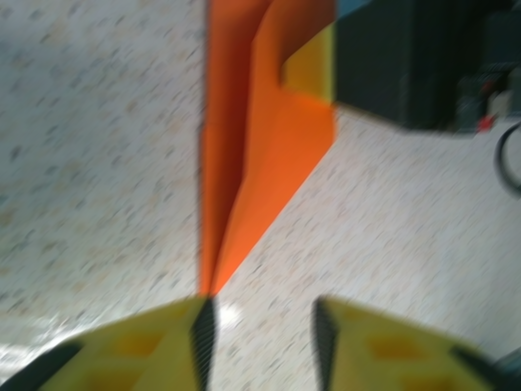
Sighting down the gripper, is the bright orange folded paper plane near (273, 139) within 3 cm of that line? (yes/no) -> Yes
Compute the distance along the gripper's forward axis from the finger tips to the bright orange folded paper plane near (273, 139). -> About 11.0 cm
